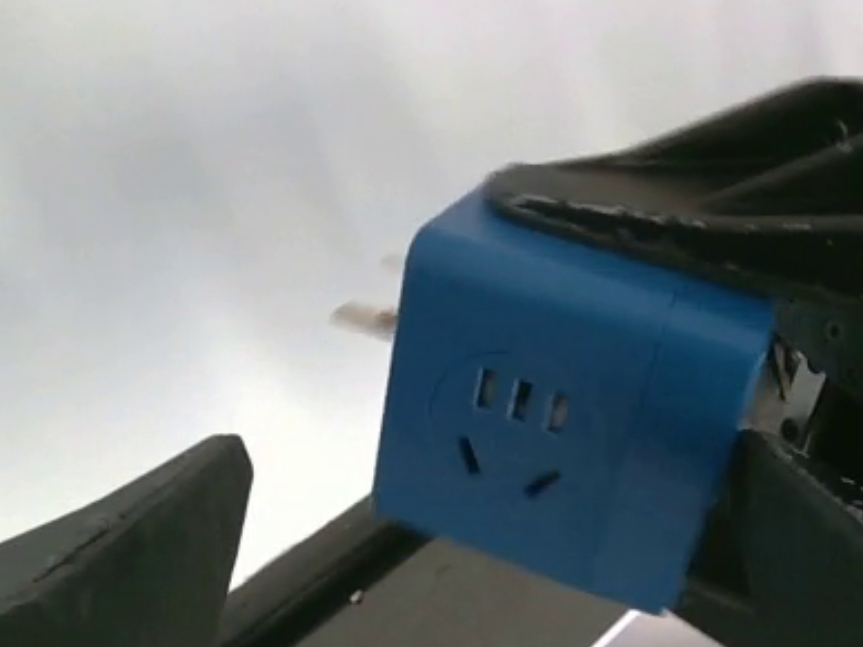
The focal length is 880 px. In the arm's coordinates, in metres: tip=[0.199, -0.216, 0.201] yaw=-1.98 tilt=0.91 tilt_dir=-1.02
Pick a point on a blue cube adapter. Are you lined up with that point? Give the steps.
Blue cube adapter: at (572, 381)
Spot straight below the gripper: (483, 432)
Error right in the picture ≈ 0.005 m
Error up in the picture ≈ 0.012 m
Picture right, in the arm's axes = (cos(yaw), sin(yaw)) = (cos(-1.98), sin(-1.98)) = (-0.398, -0.917)
Picture up, in the arm's axes = (-sin(yaw), cos(yaw)) = (0.917, -0.398)
Move = error right · picture right + error up · picture up = 0.005 · (-0.398, -0.917) + 0.012 · (0.917, -0.398) = (0.009, -0.009) m
Goal = tip + move = (0.199, -0.216) + (0.009, -0.009) = (0.208, -0.225) m
Length of the move = √(0.009² + (-0.009)²) = 0.013 m
Lined up (within 0.02 m)? 0.013 < 0.02, so yes
